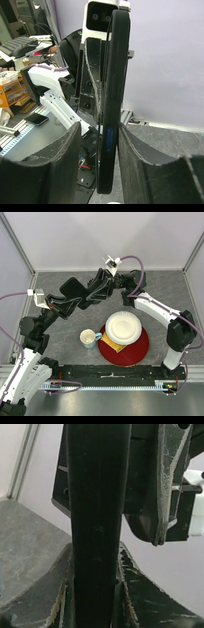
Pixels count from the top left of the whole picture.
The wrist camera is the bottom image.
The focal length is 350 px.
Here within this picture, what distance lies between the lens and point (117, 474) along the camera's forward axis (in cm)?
8.2

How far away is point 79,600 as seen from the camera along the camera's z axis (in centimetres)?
11.0

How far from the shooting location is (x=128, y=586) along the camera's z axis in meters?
0.100

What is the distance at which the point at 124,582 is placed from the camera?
10.4 cm

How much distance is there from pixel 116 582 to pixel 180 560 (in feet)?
2.688

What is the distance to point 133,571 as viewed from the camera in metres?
0.113

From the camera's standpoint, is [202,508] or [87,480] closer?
[87,480]

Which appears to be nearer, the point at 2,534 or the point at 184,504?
the point at 184,504

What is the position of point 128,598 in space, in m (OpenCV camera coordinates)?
(0.007, 0.019, 0.092)

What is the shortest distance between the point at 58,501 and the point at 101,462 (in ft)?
0.493

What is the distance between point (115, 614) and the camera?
0.369ft

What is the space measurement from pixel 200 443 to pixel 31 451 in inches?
30.83

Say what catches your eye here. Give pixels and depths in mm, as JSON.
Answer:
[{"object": "black phone", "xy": [100, 450], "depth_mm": 78}]

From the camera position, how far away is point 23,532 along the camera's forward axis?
0.918m

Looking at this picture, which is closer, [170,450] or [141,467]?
[170,450]

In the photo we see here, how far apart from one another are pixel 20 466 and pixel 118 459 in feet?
3.316

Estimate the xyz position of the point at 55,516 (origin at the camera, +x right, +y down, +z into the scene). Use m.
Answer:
(-0.139, -0.030, 1.045)

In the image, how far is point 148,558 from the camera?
36.83 inches
